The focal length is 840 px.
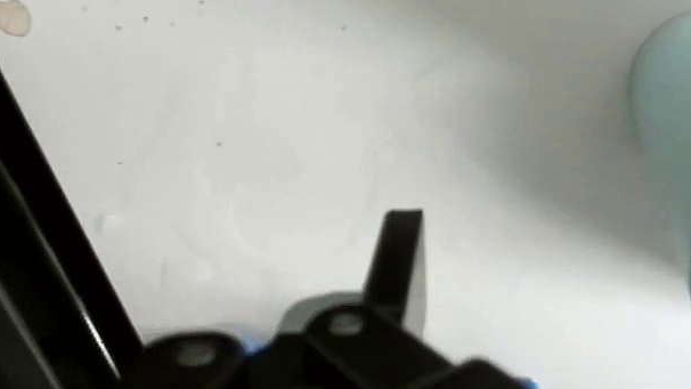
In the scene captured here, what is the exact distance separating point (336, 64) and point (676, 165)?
0.13 metres

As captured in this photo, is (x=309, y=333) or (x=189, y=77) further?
(x=189, y=77)

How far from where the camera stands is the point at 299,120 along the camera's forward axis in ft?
1.03

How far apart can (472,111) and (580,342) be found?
11.8 centimetres

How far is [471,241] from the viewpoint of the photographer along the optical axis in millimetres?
333

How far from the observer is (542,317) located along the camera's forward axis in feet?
1.14

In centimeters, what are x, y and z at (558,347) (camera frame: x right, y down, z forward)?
(9.1, 6.6, 35.5)

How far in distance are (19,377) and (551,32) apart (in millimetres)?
228

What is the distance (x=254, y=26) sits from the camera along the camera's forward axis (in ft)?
0.98

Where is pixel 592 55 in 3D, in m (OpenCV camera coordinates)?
(0.090, -0.051, 0.296)

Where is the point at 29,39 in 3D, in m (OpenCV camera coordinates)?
(-0.106, -0.054, 0.307)

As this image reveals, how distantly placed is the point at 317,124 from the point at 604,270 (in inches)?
5.20

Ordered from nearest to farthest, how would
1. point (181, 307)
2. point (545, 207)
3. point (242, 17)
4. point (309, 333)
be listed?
1. point (309, 333)
2. point (242, 17)
3. point (545, 207)
4. point (181, 307)

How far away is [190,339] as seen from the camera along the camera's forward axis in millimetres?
115

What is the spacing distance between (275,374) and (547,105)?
213mm

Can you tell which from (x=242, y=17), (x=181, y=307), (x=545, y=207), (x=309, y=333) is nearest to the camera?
(x=309, y=333)

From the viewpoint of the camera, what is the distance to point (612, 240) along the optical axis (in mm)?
330

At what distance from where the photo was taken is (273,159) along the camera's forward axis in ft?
1.06

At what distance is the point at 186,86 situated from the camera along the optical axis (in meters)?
0.31

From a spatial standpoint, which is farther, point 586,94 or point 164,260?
point 164,260

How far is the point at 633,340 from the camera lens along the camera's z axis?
351mm

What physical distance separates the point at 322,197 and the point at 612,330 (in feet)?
0.45
